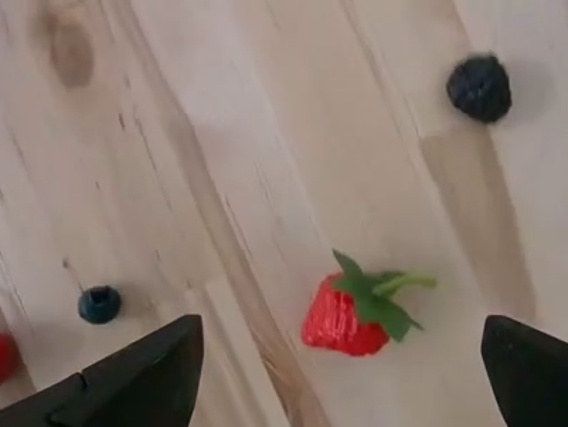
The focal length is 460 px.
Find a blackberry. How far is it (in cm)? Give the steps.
Position in the image: (479, 88)
Edge pixels: (465, 59), (495, 120)
Apparent size = √((495 - 465)² + (120 - 59)²) = 68 px
Real size ≈ 2.7 cm
Distance = focal length · real size / apparent size = 460 · 2.7 / 68 = 18.3 cm
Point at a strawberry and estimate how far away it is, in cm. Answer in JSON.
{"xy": [351, 312], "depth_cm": 16.2}
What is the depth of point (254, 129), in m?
0.187
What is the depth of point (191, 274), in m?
0.186
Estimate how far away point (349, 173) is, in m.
0.189
